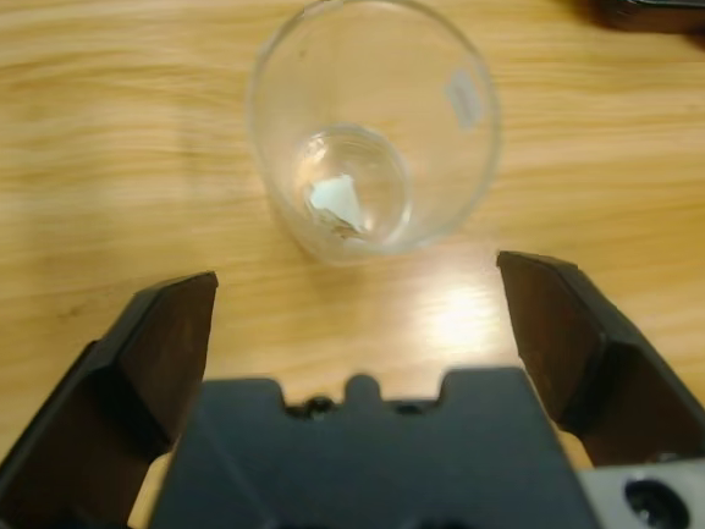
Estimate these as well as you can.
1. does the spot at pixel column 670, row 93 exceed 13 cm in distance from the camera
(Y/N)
Y.
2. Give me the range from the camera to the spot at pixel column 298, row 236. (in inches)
The depth is 7.1 in.
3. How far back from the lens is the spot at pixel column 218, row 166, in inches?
The camera is 7.0 in from the spot at pixel column 218, row 166.
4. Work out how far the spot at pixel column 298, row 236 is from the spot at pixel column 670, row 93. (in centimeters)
They're about 23.3 cm apart.
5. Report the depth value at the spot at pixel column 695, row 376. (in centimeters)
Maybe 21.0 cm.
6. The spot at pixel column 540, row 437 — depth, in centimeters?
About 4.6 cm from the camera.
